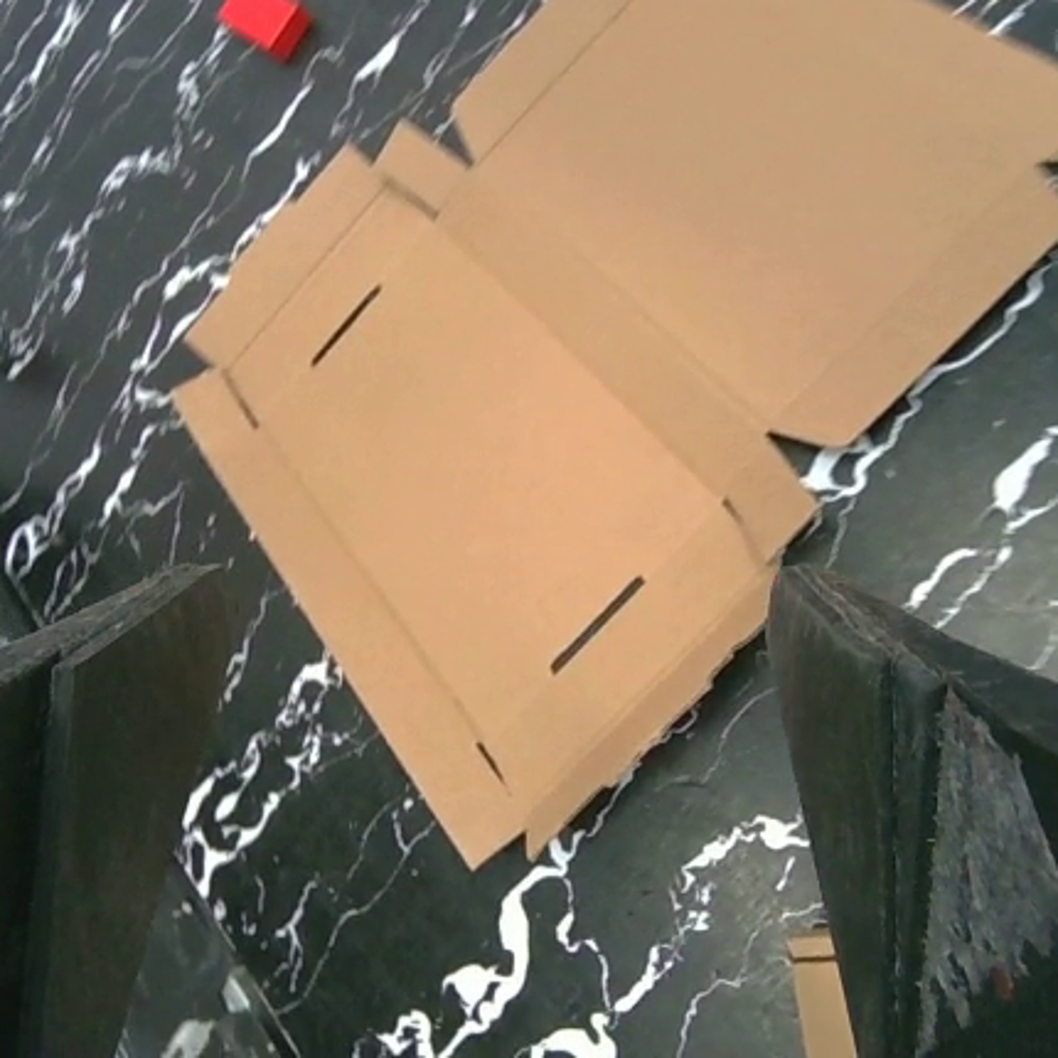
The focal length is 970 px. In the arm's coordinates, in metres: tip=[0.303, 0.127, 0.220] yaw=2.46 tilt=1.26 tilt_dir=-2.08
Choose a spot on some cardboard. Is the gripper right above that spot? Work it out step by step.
Cardboard: pixel (498, 387)
Going straight down, the gripper lands at: (800, 705)
Gap right in the picture ~ -0.114 m
Gap up in the picture ~ 0.138 m
Picture right, in the arm's axes = (cos(yaw), sin(yaw)) = (cos(2.46), sin(2.46)) = (-0.777, 0.630)
Picture up, in the arm's axes = (-sin(yaw), cos(yaw)) = (-0.630, -0.777)
Move = gap right * picture right + gap up * picture up = -0.114 * (-0.777, 0.630) + 0.138 * (-0.630, -0.777) = (0.002, -0.179) m
Goal = tip + move = (0.303, 0.127) + (0.002, -0.179) = (0.305, -0.052) m
Distance to move = sqrt(0.002**2 + (-0.179)**2) = 0.179 m
Lined up (within 0.02 m)? 0.179 >= 0.02, so no
